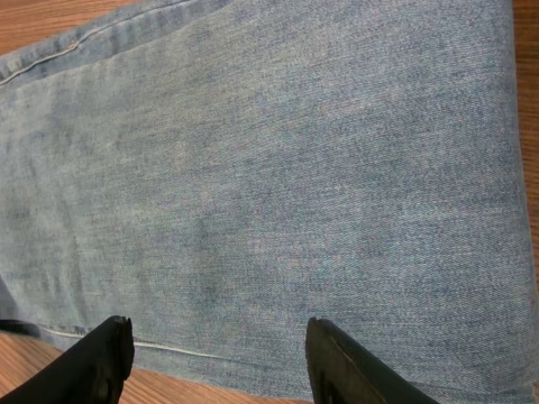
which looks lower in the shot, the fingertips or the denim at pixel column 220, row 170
the fingertips

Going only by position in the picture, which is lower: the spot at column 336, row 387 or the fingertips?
the spot at column 336, row 387

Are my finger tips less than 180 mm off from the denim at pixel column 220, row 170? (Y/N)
Y

